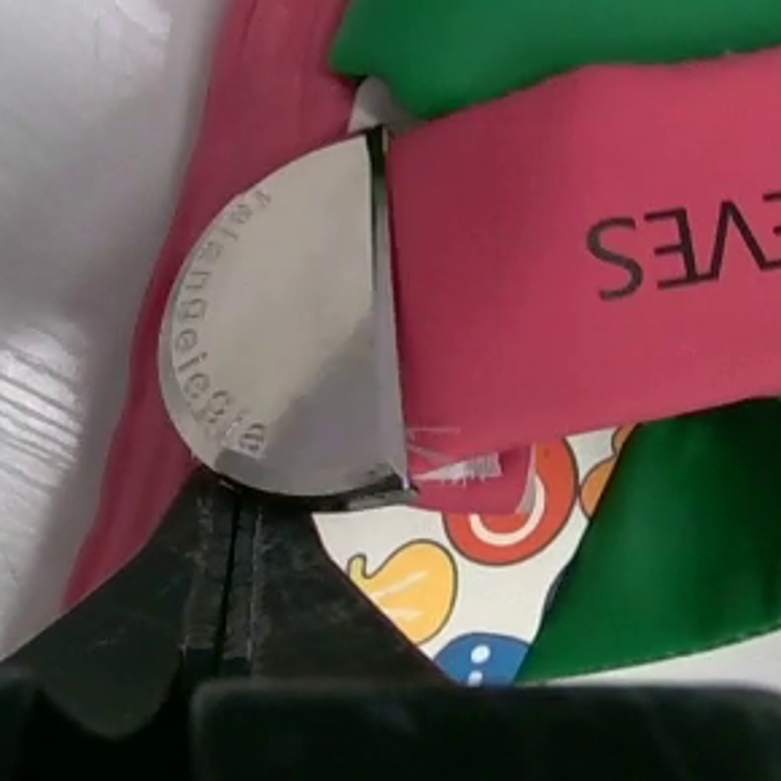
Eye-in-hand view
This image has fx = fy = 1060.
I want to know how far the pink strap is from the camera. [millimetres]
The depth of the pink strap is 127 millimeters.
How wide should I open the fingers to get around the round silver tag, in millimetres?
The width of the round silver tag is 29 millimeters.
What distance is the round silver tag from the camera at, in millimetres?
The round silver tag is at a depth of 131 millimeters.
How long is the round silver tag, as best you can tell, in millimetres?
The actual length of the round silver tag is close to 41 millimeters.
